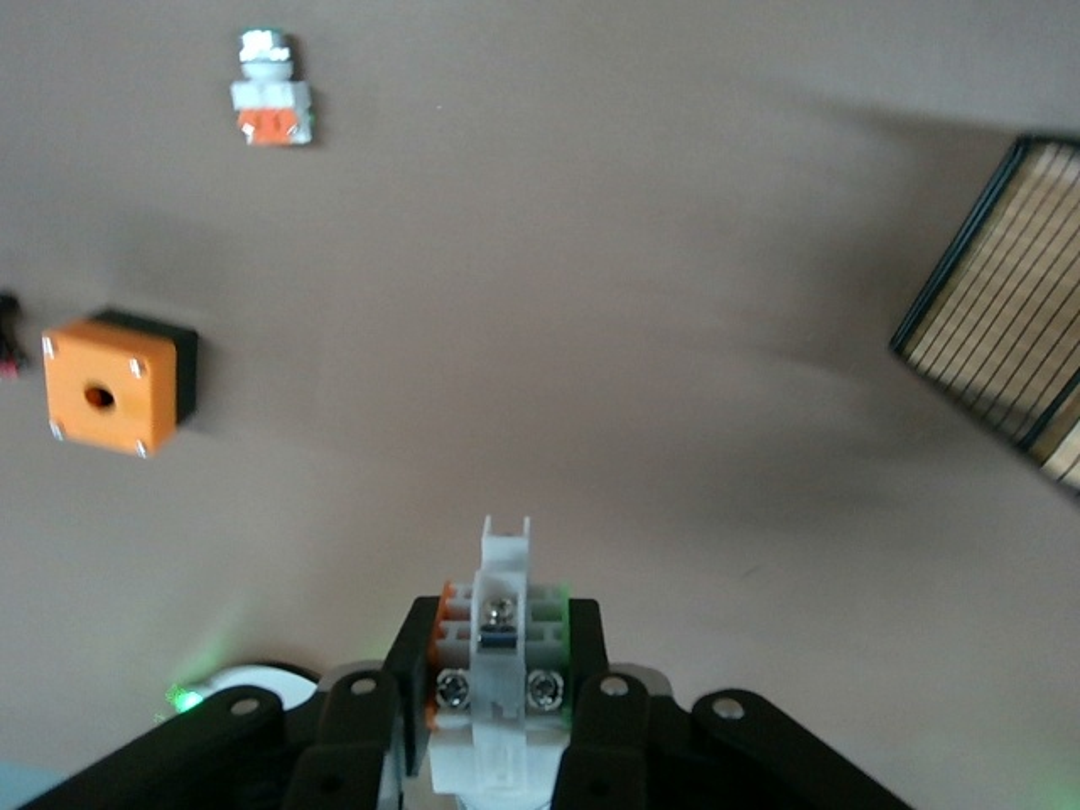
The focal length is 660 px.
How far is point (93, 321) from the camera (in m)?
0.461
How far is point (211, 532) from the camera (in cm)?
57.2
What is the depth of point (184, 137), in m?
0.427
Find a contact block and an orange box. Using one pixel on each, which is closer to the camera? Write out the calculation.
Contact block: at (502, 648), depth ~ 13.0 cm
Orange box: at (112, 385), depth ~ 44.2 cm
Comparison: 13.0 < 44.2
Closer: contact block
